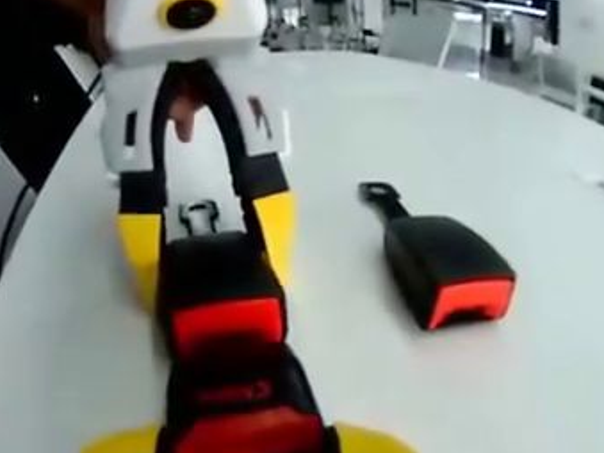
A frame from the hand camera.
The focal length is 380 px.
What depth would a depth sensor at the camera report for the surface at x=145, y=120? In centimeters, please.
It's 17.1 centimeters away.
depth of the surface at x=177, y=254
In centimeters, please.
Looks like 16.9 centimeters.
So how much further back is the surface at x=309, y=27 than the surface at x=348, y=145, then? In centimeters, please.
It's 494.6 centimeters farther away.
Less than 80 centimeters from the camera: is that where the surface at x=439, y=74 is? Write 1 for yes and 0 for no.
0
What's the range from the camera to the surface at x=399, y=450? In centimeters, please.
I'd estimate 8.6 centimeters.
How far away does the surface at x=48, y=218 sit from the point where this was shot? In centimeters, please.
Approximately 26.5 centimeters.
